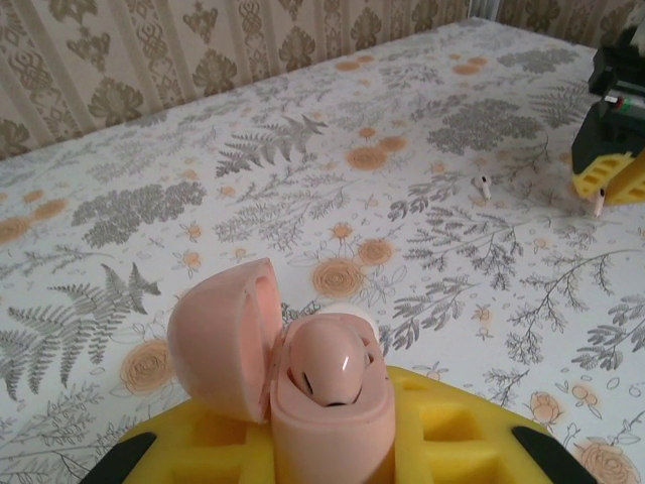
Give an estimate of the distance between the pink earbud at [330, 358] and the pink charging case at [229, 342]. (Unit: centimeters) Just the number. 1.6
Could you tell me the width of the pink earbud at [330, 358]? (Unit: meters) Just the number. 0.013
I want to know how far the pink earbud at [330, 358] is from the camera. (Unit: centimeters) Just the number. 6.1
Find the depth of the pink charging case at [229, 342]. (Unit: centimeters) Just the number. 5.8
